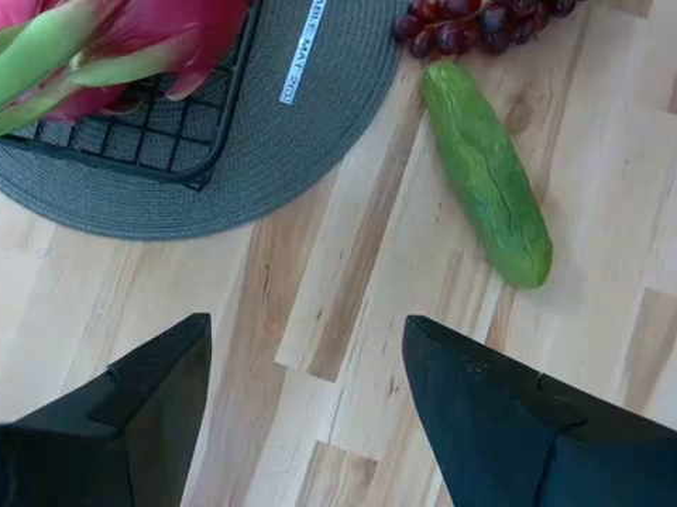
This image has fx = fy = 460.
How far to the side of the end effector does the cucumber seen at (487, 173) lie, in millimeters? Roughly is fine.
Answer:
122 mm right or so.
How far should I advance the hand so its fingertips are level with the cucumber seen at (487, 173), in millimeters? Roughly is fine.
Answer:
189 mm more.
